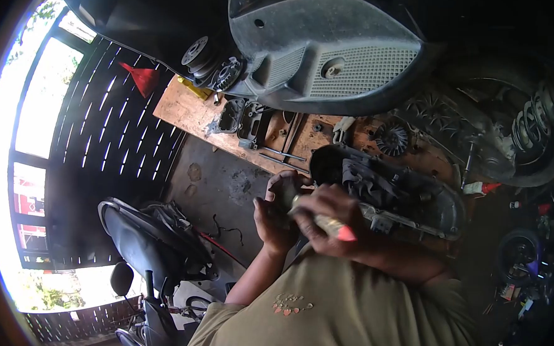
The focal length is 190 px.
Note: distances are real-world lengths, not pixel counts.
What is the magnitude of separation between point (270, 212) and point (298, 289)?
12.5 centimetres

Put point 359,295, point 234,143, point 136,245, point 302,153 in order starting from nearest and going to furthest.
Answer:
point 359,295
point 302,153
point 234,143
point 136,245

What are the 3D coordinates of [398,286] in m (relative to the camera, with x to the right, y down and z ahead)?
(0.166, 0.157, 0.191)

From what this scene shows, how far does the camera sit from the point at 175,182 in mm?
1791

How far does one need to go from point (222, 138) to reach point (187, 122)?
0.852 ft

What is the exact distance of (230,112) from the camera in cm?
72.0

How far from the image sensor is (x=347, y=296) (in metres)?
0.201

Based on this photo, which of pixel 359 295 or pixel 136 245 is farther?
pixel 136 245

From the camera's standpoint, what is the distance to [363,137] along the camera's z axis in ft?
1.875

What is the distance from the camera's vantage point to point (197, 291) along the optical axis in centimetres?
144.7

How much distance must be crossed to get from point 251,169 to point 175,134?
36.17 inches

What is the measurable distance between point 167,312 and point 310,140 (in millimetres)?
821

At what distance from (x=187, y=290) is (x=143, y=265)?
92.6cm

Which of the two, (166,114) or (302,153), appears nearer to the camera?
(302,153)

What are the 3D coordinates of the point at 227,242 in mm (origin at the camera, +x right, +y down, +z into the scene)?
(-384, 535, 1395)

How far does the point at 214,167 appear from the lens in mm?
1638

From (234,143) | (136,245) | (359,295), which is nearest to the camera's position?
(359,295)

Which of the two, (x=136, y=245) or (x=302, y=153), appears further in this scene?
(x=136, y=245)

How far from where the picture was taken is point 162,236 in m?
0.963

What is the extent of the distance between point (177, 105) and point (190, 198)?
1038mm

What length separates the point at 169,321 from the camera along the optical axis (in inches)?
17.91

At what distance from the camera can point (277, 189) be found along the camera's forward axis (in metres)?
0.296

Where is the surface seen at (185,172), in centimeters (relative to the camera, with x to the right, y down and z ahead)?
(-89.3, -0.4, 174.5)
